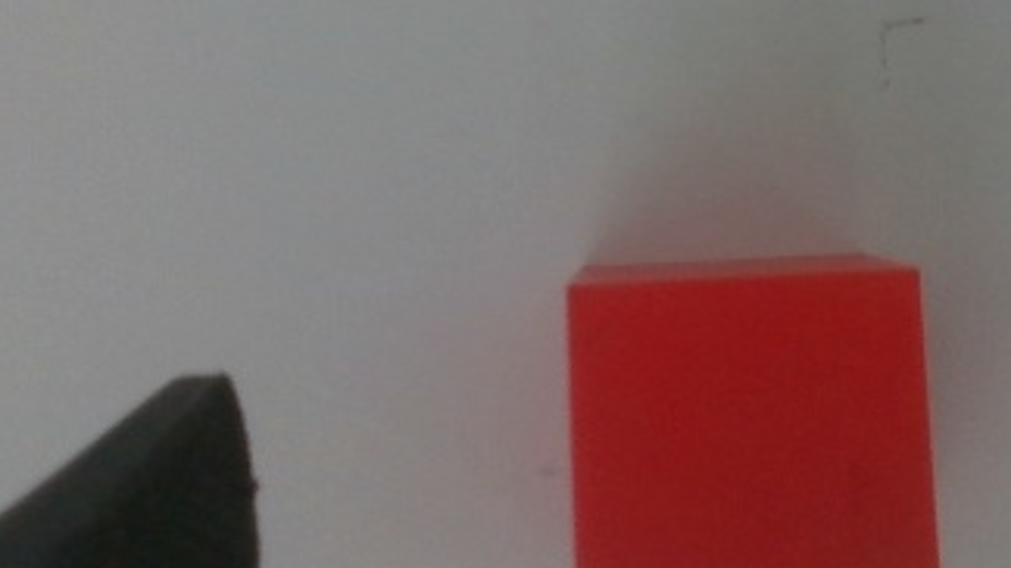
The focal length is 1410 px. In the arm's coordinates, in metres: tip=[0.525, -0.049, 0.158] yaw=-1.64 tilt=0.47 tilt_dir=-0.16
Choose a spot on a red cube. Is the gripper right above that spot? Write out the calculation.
Red cube: pixel (750, 457)
Going straight down, the gripper lands at: (660, 389)
Offset right in the image ~ 0.012 m
Offset up in the image ~ -0.009 m
Image right, in the arm's axes = (cos(yaw), sin(yaw)) = (cos(-1.64), sin(-1.64)) = (-0.069, -0.998)
Image up, in the arm's axes = (-sin(yaw), cos(yaw)) = (0.998, -0.069)
Move = offset right * image right + offset up * image up = 0.012 * (-0.069, -0.998) + (-0.009) * (0.998, -0.069) = (-0.010, -0.011) m
Goal = tip + move = (0.525, -0.049) + (-0.010, -0.011) = (0.515, -0.060) m
Length of the move = sqrt((-0.010)**2 + (-0.011)**2) = 0.015 m
Lined up (within 0.02 m)? 0.015 < 0.02, so yes
